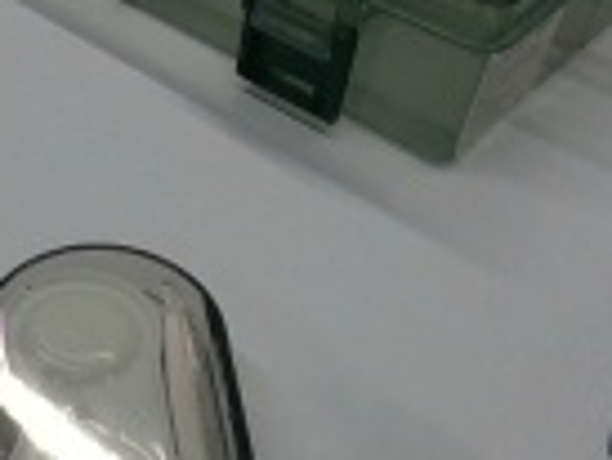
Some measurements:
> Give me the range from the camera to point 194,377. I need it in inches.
5.7 inches
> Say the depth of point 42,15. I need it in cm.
24.5 centimeters
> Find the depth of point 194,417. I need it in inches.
5.5 inches
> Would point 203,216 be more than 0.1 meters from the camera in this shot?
yes
